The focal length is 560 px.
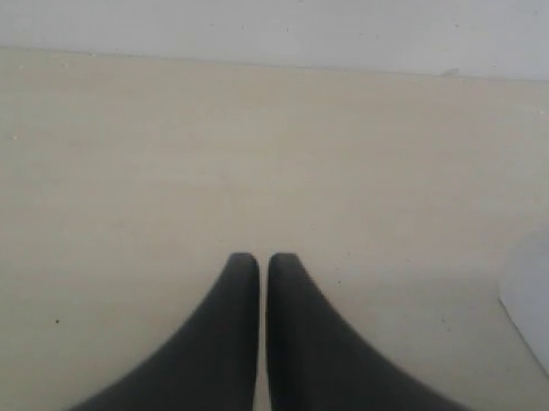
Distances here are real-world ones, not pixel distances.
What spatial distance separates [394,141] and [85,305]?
0.327 meters

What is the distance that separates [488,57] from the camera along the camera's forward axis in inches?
26.27

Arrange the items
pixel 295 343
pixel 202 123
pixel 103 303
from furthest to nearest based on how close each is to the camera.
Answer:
pixel 202 123 > pixel 103 303 > pixel 295 343

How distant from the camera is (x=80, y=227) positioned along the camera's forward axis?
1.273 feet

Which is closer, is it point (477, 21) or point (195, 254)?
point (195, 254)

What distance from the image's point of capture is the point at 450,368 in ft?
1.107

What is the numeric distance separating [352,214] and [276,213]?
0.061 metres

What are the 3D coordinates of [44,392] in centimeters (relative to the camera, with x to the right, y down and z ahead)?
(-11.7, 9.4, 29.2)

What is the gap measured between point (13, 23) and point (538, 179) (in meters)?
0.541

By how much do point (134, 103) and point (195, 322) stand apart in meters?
0.479

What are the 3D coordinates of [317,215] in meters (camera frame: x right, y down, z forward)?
(0.033, 0.008, 0.433)

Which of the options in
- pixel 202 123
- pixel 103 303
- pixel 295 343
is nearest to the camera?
pixel 295 343

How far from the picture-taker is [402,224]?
43.8cm

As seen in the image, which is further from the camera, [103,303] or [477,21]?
[477,21]

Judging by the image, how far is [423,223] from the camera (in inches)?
17.42

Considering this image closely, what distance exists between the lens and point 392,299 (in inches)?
14.73

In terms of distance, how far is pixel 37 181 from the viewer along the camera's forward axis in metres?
0.422

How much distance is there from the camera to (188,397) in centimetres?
6.4

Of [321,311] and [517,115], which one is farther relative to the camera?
[517,115]

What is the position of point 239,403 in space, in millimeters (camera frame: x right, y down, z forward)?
(-4, 22, 64)

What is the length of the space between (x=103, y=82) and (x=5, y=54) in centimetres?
11.8

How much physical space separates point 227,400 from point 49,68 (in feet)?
1.893

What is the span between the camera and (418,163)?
514 millimetres
